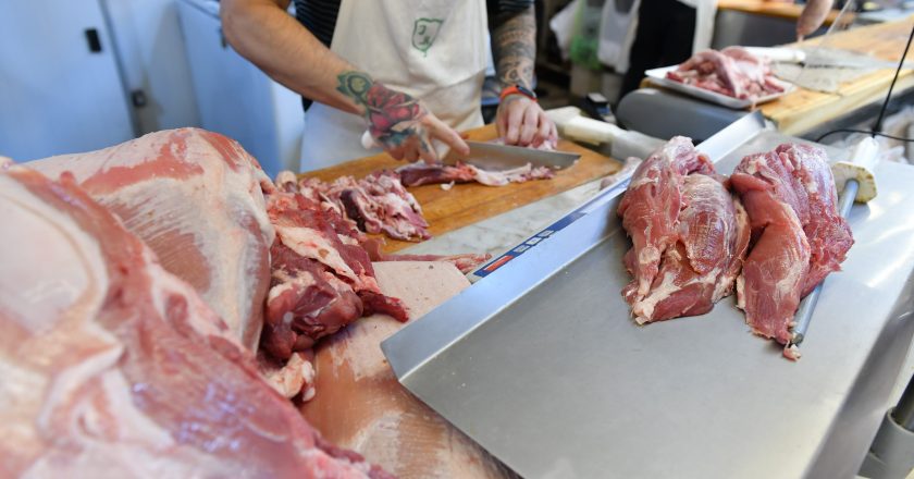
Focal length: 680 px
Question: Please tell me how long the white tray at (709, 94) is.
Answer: 35 centimeters

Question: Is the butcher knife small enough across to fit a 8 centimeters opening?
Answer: Yes

